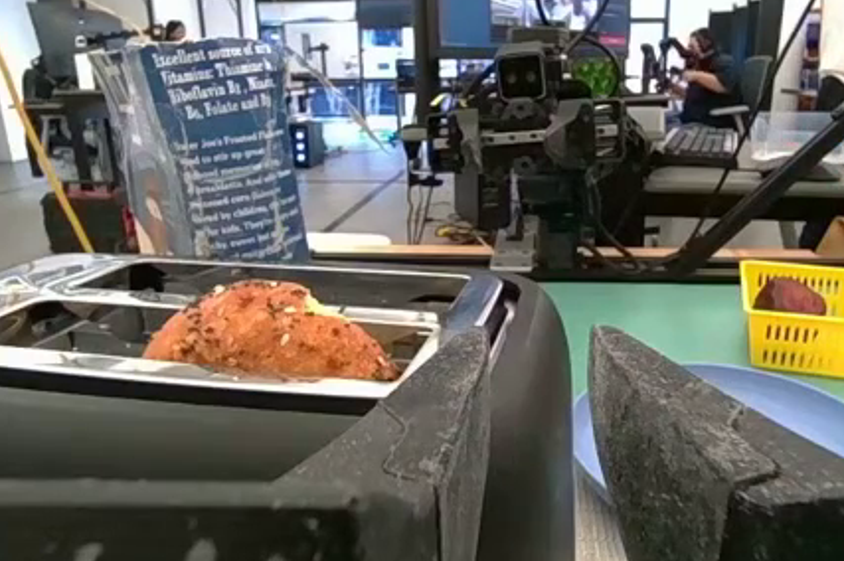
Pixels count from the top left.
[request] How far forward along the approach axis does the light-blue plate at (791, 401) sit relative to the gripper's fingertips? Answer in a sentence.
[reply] Looking down the gripper's axis, the fingertips are behind the light-blue plate at (791, 401) by 29.7 cm.
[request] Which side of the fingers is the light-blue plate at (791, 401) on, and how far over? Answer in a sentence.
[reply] The off-center distance of the light-blue plate at (791, 401) from the gripper centerline is 20.7 cm to the right.
